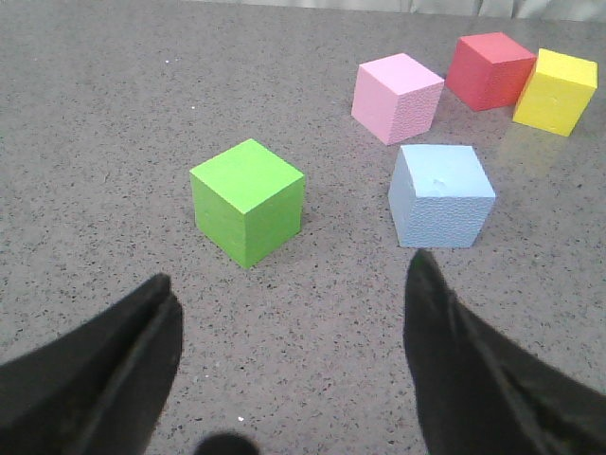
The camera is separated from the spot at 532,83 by 49.0 cm.
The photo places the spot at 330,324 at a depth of 32.6 cm.
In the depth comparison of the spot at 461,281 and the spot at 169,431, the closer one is the spot at 169,431.
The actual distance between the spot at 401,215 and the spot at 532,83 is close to 23.6 cm.
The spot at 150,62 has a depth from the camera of 56.8 cm.
